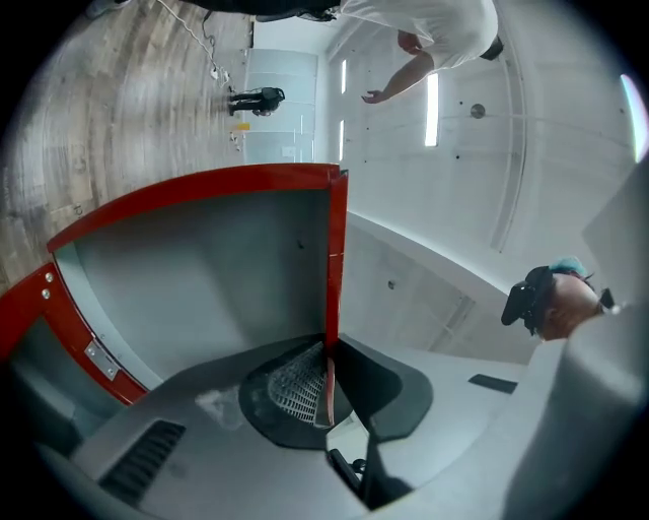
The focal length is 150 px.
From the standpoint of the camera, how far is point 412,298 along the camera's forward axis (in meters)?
3.208

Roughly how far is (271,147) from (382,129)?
135.02 inches

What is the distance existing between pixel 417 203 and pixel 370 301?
3123 millimetres

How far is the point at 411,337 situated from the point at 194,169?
4.836 metres

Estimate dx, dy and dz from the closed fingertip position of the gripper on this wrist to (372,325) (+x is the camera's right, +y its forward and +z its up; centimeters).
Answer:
(146.7, 453.6, -212.3)

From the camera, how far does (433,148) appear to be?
224.5cm

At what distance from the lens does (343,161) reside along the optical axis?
509.4 cm

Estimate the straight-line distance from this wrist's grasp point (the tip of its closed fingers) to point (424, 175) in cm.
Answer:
362.8

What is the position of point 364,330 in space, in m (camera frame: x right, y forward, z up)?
(1.321, 5.062, -2.553)

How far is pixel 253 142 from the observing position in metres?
3.876

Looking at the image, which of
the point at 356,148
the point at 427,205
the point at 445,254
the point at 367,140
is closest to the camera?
the point at 445,254

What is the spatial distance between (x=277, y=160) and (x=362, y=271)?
4.665m

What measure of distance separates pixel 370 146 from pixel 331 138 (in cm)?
167.4

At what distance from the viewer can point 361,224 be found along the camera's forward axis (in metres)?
2.569

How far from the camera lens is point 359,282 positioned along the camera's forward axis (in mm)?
5148

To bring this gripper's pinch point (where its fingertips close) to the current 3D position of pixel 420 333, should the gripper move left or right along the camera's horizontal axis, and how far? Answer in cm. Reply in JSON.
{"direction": "right", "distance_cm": 211.0}

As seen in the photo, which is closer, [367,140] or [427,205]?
[427,205]

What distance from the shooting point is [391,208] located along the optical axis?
357.3 cm

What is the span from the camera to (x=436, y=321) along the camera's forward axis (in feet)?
8.522

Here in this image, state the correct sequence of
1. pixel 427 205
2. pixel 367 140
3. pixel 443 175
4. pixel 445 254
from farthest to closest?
pixel 367 140 > pixel 427 205 > pixel 443 175 > pixel 445 254

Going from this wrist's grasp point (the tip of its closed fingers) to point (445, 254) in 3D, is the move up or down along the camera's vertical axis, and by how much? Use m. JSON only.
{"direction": "up", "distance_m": 0.097}

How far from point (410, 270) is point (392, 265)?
53.6 centimetres

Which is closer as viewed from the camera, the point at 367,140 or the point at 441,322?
the point at 441,322

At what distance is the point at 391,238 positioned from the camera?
196.0 centimetres

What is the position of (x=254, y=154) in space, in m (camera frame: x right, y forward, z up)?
(-2.349, 4.106, 3.332)

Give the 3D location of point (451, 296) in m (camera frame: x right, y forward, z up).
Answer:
(2.266, 2.306, -0.684)
